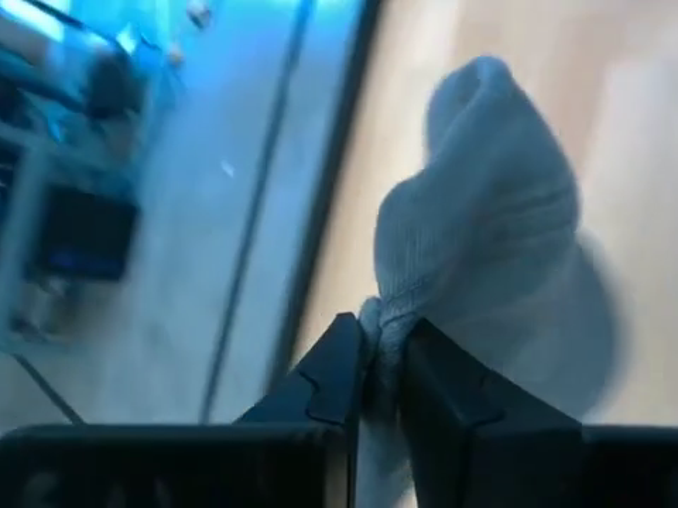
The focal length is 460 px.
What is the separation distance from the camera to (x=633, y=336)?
29.8cm

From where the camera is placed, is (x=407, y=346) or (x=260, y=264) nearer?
(x=407, y=346)

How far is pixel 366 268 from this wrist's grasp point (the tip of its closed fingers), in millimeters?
345

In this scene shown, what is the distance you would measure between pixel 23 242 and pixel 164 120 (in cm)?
108.8

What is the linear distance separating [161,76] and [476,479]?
346.9cm

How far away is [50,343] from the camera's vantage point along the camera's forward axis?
2.977 meters

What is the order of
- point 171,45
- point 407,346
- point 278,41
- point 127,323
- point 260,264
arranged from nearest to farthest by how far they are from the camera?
point 407,346, point 260,264, point 278,41, point 127,323, point 171,45

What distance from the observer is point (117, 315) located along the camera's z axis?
274.3 centimetres

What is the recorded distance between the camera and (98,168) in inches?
119.59

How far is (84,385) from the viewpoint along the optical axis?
111.25 inches

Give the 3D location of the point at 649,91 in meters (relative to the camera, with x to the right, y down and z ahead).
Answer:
(0.220, -0.116, 0.323)

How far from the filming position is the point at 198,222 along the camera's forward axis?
2.373m

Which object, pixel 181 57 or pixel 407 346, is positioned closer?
pixel 407 346

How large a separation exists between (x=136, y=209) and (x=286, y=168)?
1.397m

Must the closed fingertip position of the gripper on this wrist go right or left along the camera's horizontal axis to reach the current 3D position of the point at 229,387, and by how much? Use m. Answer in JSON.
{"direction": "left", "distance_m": 0.471}

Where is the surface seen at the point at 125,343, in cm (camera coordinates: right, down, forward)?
(-123.3, 51.7, 261.5)

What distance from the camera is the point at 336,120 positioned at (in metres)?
0.506

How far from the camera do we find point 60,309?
3.055m

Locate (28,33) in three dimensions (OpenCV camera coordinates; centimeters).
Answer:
(-212.4, -151.5, 310.9)

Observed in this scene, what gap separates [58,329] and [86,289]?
1.079 ft

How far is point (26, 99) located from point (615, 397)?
3.697m

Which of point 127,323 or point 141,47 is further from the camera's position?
point 141,47

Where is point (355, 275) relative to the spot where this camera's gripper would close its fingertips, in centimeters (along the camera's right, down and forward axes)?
(0.7, 0.2, 35.1)

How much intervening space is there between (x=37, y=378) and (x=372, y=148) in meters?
3.523

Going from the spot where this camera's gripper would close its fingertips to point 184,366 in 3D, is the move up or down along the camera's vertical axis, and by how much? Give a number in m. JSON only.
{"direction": "down", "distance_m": 0.516}

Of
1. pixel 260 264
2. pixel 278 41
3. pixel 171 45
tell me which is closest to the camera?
pixel 260 264

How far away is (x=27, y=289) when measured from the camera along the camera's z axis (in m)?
2.793
